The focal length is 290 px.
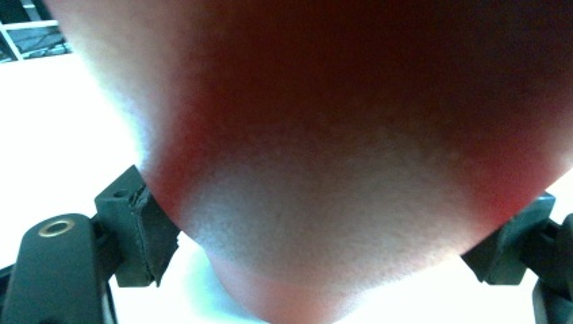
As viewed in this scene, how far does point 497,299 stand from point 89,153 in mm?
278

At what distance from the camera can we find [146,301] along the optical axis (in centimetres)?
14.6

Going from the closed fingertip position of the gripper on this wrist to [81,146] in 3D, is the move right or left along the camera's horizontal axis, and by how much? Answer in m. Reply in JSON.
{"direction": "left", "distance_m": 0.158}

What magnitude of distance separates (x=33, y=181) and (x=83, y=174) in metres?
0.03

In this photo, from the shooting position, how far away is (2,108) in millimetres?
233

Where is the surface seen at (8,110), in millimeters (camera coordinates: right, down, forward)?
(-223, -42, 233)

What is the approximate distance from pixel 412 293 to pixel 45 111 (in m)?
0.30

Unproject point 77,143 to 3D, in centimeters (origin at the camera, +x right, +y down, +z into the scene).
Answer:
(-15.7, -1.4, 21.9)

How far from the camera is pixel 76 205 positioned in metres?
0.18

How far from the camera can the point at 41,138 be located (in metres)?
0.22

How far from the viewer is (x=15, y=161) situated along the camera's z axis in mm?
201

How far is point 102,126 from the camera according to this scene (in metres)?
0.23

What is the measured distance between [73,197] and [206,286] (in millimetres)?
109

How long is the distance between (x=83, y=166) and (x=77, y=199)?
1.14 inches

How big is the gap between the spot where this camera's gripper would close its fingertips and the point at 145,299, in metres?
0.11

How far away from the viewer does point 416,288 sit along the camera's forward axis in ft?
0.52

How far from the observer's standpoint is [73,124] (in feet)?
0.76

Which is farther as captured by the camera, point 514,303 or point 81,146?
point 81,146

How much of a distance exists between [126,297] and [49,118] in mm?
175

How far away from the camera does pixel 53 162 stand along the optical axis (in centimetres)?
20.4

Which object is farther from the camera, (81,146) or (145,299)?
(81,146)

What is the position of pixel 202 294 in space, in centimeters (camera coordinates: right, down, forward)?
(-4.4, 6.9, 15.1)

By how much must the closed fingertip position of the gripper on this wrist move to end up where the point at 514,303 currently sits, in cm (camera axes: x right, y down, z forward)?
(11.9, 8.1, 5.1)
